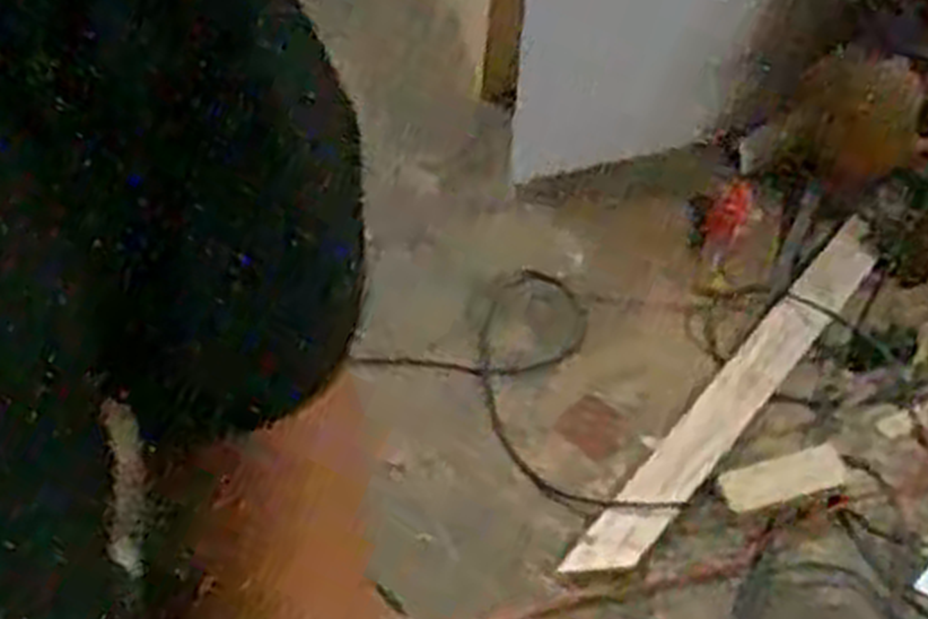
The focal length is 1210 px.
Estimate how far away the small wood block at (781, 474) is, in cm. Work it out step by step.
Endpoints: (721, 497), (844, 462)
True size ≈ 17.1 cm
Apparent size = sqrt((844 - 721)^2 + (497 - 462)^2) = 128 px
Depth = focal length * true size / apparent size = 1210 * 17.1 / 128 = 161.6 cm
